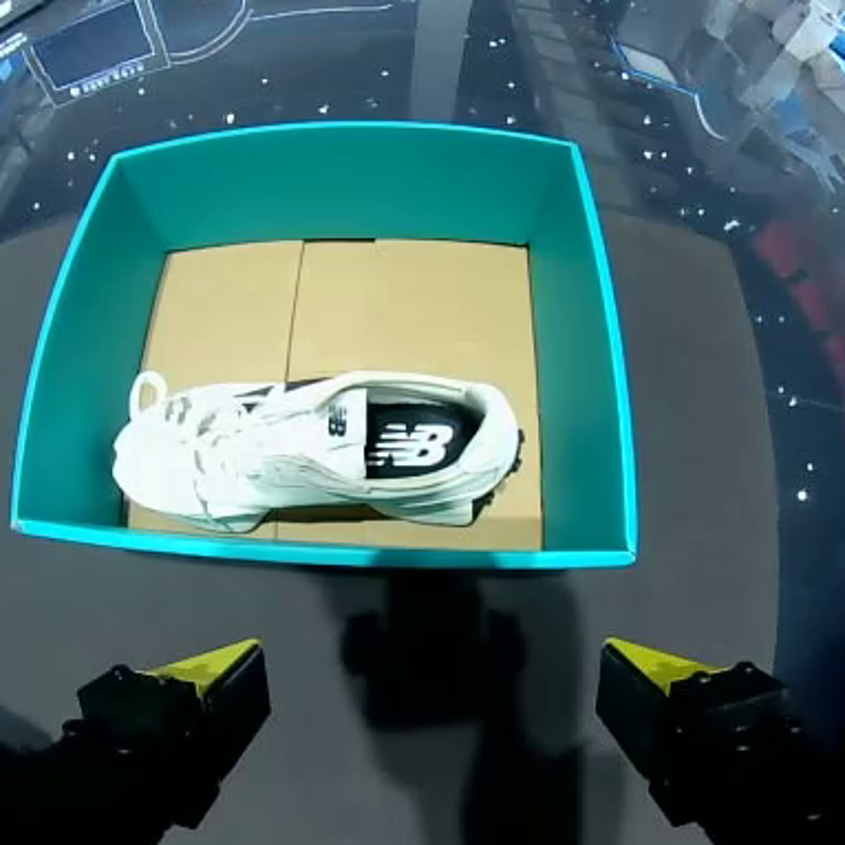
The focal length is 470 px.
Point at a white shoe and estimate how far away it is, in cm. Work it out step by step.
Position in the image: (314, 448)
Edges: (316, 380), (318, 506)
Size in the image = √((318 − 316)² + (506 − 380)²) = 126 px
True size ≈ 7.4 cm
Distance = focal length × true size ÷ size in the image = 470 × 7.4 ÷ 126 = 27.6 cm
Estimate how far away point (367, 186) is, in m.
0.32
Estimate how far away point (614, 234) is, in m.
0.43
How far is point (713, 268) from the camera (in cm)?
44.1
